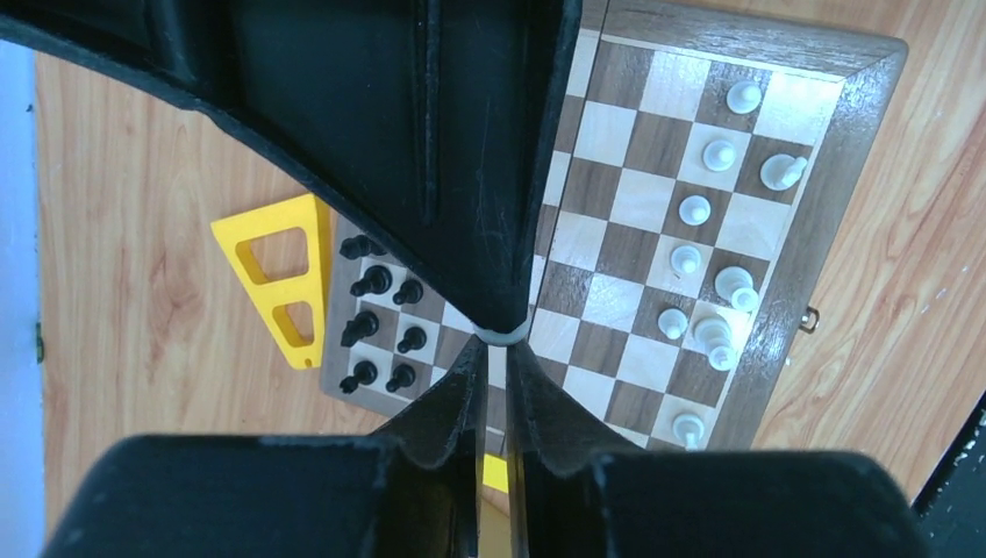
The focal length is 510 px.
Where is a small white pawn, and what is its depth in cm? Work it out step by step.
Position in the image: (781, 171)
Edge pixels: (761, 172), (802, 172)
Apparent span = 802 − 761 = 41 px
Actual span ≈ 1.9 cm
Depth = focal length × actual span ÷ apparent span = 510 × 1.9 ÷ 41 = 23.6 cm
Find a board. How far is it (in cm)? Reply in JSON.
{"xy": [645, 113], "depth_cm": 26.8}
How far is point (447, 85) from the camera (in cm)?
9.5
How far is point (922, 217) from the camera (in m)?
0.267
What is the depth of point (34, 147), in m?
0.429
